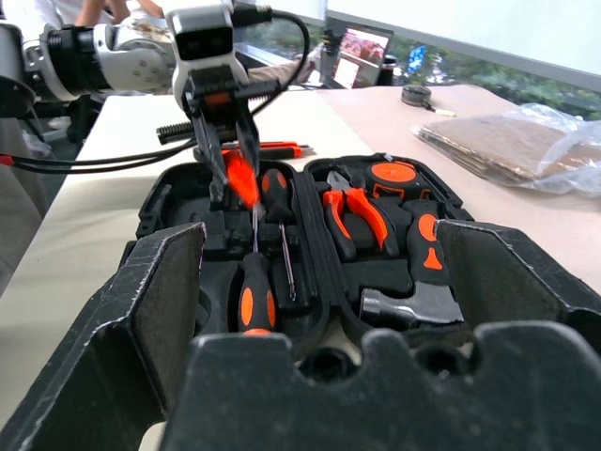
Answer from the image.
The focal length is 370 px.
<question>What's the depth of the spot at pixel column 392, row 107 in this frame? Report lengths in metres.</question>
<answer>0.699</answer>
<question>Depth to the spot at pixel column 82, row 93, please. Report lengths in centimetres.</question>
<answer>34.4</answer>
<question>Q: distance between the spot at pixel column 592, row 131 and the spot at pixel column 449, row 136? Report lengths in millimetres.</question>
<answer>172</answer>
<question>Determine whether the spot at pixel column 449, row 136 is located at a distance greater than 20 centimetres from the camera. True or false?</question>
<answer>true</answer>
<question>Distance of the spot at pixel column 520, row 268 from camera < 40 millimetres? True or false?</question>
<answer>false</answer>
